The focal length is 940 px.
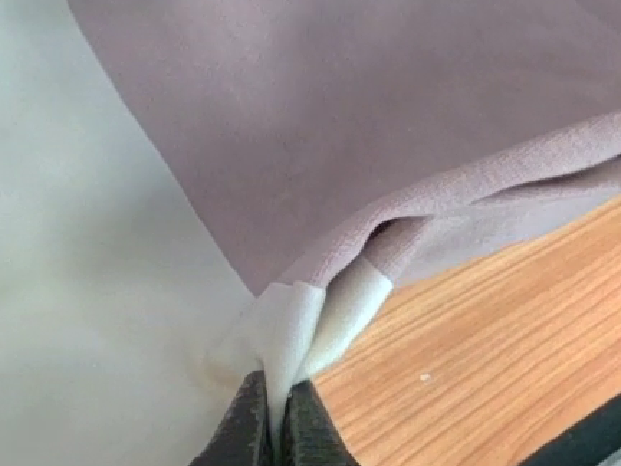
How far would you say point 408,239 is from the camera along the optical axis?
151mm

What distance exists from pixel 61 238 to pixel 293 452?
2.81 inches

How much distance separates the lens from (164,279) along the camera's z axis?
171mm

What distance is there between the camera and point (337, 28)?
0.175 meters

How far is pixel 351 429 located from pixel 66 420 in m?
0.065

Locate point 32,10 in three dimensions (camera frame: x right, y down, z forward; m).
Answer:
(-0.045, -0.036, 0.152)

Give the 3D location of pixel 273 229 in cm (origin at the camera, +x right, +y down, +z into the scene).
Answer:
(-0.7, -0.1, 17.5)

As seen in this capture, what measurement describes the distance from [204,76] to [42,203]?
36 mm

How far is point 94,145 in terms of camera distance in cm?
16.1

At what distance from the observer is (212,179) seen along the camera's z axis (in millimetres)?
171

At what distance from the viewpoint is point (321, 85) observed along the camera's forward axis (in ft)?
0.577

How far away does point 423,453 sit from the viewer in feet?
0.709

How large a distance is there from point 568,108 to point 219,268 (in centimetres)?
7.3

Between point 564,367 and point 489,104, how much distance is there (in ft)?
0.272

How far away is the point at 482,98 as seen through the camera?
0.597 ft

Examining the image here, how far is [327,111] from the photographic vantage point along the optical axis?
0.177 m

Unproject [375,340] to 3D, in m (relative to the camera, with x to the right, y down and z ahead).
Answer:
(0.014, 0.023, 0.202)

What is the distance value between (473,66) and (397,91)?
0.016m
